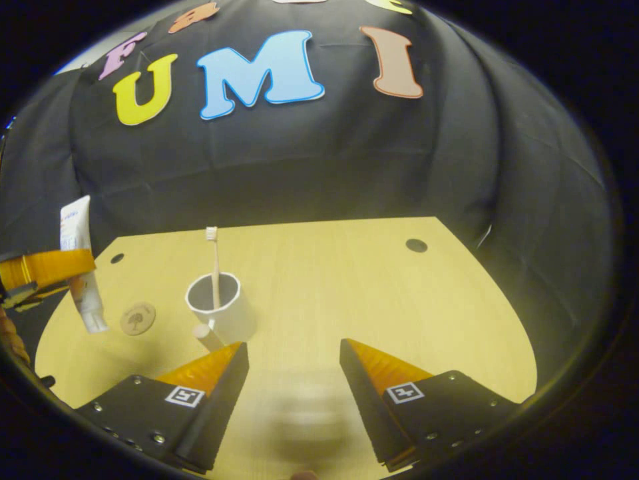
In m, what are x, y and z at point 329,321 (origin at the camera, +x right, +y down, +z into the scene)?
(0.018, 0.145, 0.319)

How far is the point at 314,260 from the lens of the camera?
454 mm

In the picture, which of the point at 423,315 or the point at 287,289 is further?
the point at 287,289

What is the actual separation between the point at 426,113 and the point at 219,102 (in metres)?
0.578

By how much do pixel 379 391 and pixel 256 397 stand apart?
220 mm

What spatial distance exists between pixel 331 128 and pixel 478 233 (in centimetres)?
61.8

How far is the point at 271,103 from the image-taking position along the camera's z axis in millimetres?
444

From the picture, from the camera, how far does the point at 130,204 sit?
570mm

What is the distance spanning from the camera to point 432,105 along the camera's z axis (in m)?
0.425

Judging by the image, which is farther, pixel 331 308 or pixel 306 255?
pixel 306 255

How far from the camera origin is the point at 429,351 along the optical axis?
252mm

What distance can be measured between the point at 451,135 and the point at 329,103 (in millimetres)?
364

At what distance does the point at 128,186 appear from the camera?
0.532 metres

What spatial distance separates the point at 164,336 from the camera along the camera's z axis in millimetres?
261

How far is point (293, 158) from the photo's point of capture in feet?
1.743

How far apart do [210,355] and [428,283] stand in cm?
39.5

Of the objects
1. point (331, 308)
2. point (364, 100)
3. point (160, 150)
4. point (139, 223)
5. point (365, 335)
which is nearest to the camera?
point (365, 335)

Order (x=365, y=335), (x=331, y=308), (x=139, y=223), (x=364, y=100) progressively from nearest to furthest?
(x=365, y=335)
(x=331, y=308)
(x=364, y=100)
(x=139, y=223)

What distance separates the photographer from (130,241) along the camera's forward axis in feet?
1.727

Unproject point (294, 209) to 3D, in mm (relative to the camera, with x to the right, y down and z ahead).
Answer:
(-71, -102, 612)

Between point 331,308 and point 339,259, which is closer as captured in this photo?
point 331,308

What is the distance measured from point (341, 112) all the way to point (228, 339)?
0.599m

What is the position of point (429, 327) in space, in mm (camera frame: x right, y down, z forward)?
(185, 157, 291)
